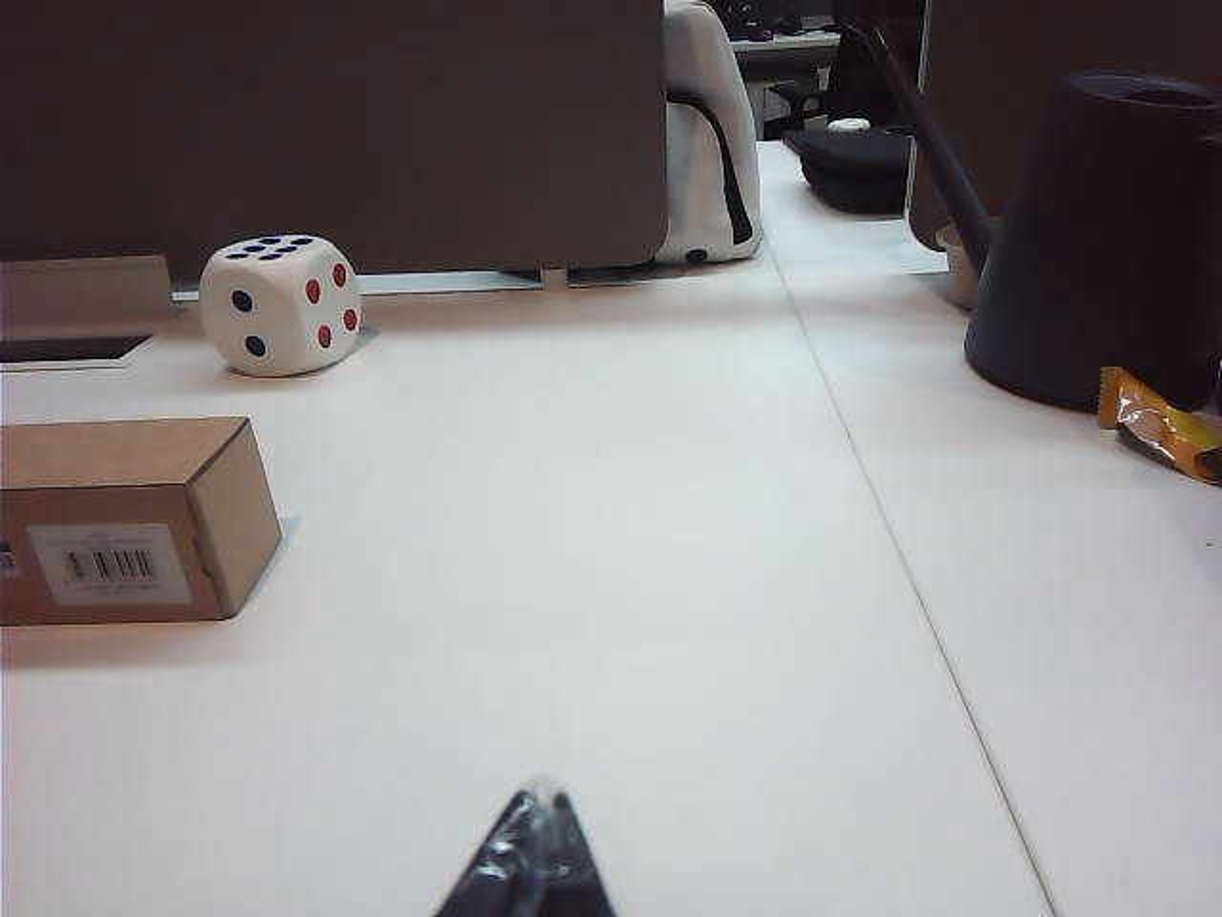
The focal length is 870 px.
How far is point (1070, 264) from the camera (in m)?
0.50
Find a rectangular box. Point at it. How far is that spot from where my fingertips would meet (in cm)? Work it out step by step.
Where the fingertips would meet: at (540, 794), depth ~ 9.6 cm
Rectangular box: at (134, 520), depth ~ 35.5 cm
Forward = object depth - fingertip depth = 35.5 - 9.6 = 25.9 cm
Right of the fingertips ~ -18.9 cm
Down from the fingertips ~ -1.1 cm
Distance = sqrt(forward**2 + right**2 + down**2) = sqrt(25.9**2 + (-18.9)**2 + (-1.1)**2) = 32.1 cm
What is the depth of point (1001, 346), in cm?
54.7
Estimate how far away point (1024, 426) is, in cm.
50.0
